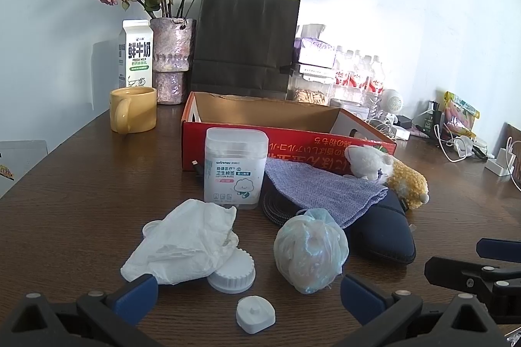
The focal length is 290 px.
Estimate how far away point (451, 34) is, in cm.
70.6
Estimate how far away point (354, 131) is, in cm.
53.9
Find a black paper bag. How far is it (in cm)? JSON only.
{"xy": [244, 53], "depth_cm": 66.5}
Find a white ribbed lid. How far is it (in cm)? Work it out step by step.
Pixel: (232, 270)
Edge pixels: (219, 291), (252, 258)
Span in the image = √((252 − 219)² + (291 − 258)²) = 47 px
Physical span ≈ 3.8 cm
Depth = focal length × physical span / span in the image = 290 × 3.8 / 47 = 23.4 cm
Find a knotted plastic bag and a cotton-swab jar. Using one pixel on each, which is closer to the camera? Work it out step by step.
Knotted plastic bag: at (309, 249), depth ≈ 20.9 cm
Cotton-swab jar: at (234, 168), depth ≈ 29.3 cm
Compare the depths: 20.9 < 29.3
Answer: knotted plastic bag
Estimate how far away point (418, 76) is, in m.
0.798
